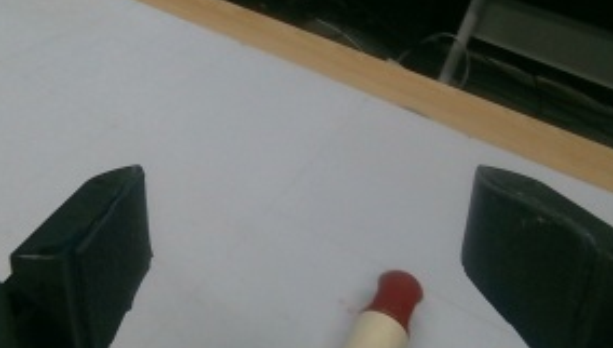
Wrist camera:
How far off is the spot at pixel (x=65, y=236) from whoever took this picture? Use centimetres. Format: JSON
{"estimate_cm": 6.8}
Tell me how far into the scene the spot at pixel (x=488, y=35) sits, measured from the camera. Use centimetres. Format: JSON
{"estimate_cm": 154.6}
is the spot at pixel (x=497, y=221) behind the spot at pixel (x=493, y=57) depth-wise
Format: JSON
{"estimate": false}
